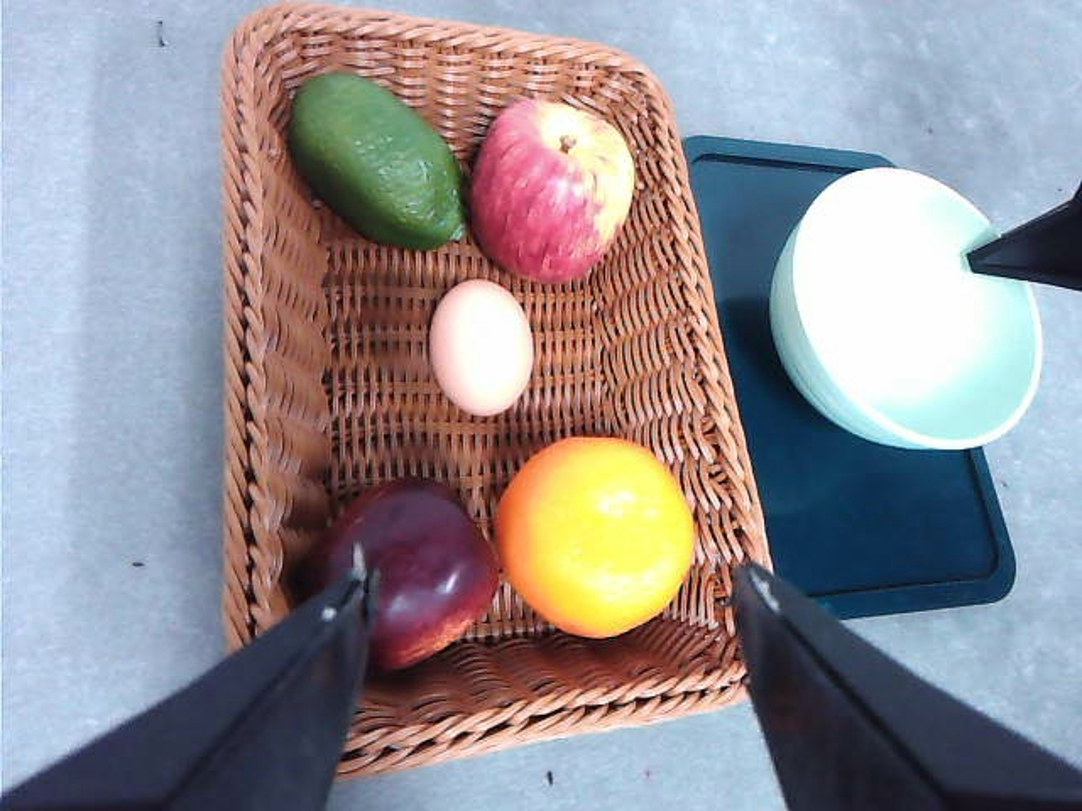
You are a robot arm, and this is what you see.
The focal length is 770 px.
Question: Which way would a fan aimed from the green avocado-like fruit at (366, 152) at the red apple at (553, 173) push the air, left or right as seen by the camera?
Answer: right

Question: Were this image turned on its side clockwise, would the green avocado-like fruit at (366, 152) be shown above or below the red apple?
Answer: above

